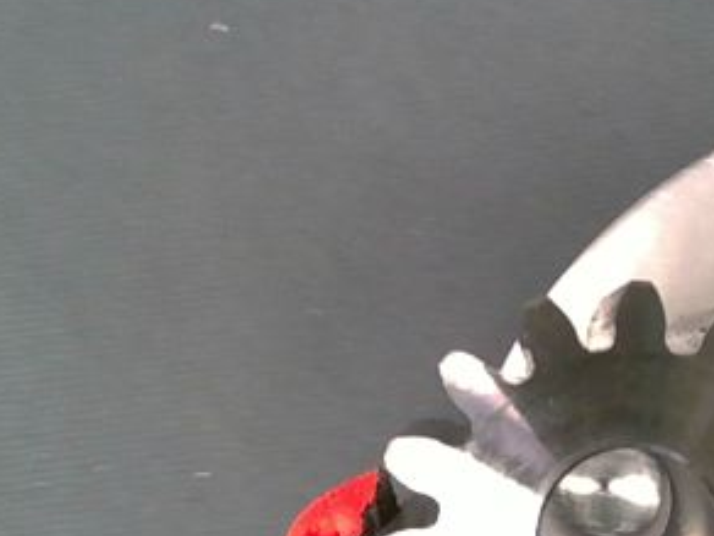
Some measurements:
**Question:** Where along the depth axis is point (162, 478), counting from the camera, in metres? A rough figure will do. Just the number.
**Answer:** 0.14

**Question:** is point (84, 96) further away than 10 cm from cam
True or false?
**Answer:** true

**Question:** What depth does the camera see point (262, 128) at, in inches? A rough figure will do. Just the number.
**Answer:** 5

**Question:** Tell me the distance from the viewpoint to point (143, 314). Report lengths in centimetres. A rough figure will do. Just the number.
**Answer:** 14

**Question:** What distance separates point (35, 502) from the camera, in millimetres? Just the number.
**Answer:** 138

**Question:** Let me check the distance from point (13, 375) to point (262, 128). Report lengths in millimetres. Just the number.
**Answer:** 49

